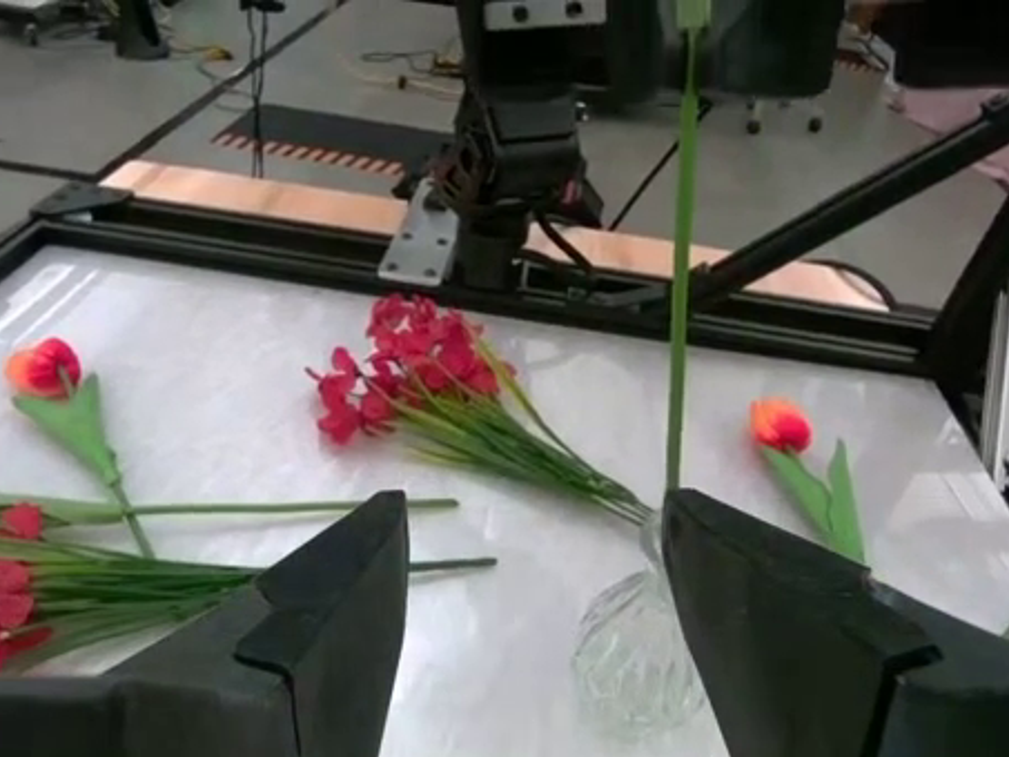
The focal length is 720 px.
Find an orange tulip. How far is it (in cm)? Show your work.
Pixel: (780, 426)
Opposite edges: (751, 425), (809, 425)
Size in pixels = 809 - 751 = 58 px
True size ≈ 3.5 cm
Depth = focal length · true size / size in pixels = 720 · 3.5 / 58 = 43.4 cm
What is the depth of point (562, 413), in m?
0.49
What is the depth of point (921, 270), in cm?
264.8
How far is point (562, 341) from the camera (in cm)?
55.6
